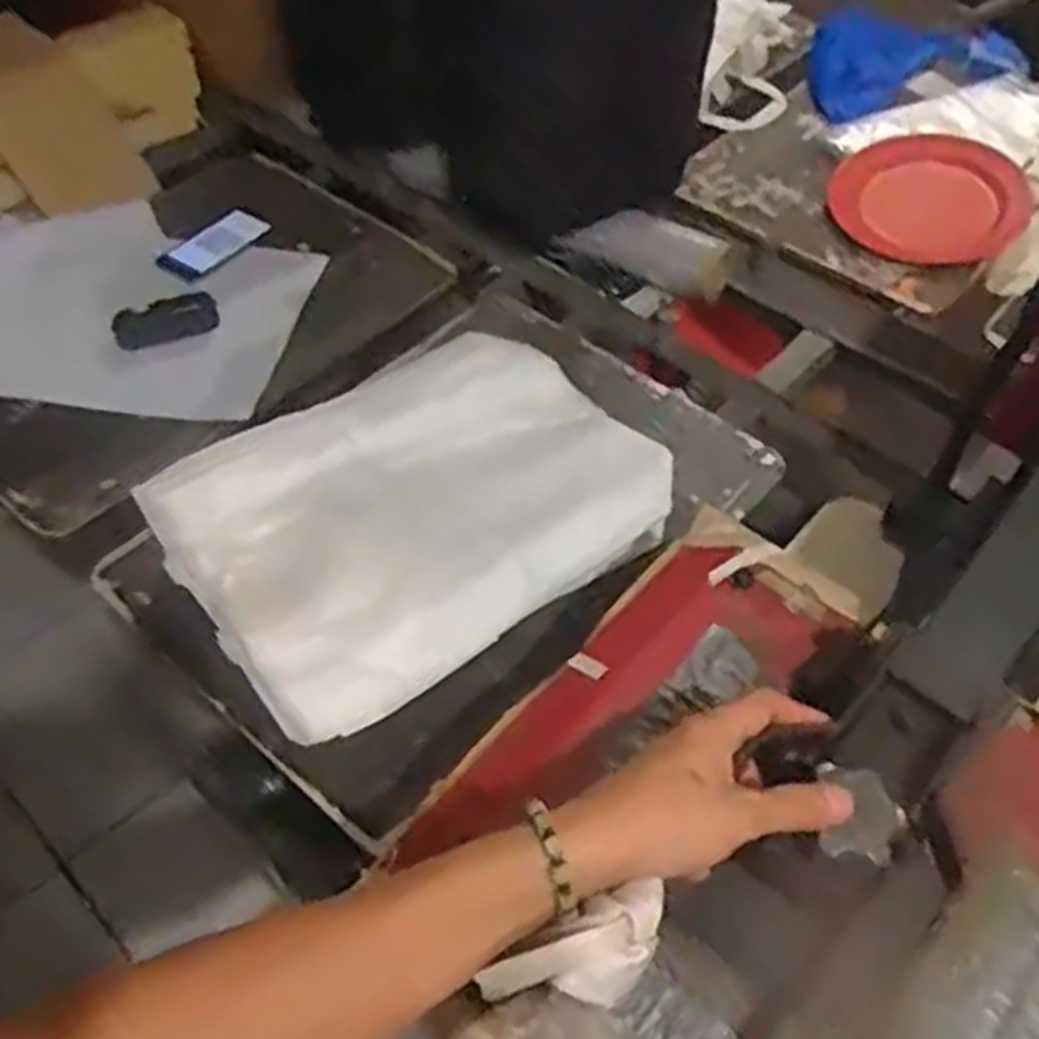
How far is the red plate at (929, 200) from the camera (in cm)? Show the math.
Edges: (825, 200), (1033, 200)
Physical size ≈ 25.5 cm
Size in the image = 1033 - 825 = 208 px
Focal length ≈ 990 px
Distance = focal length · physical size / size in the image = 990 · 25.5 / 208 = 121.4 cm
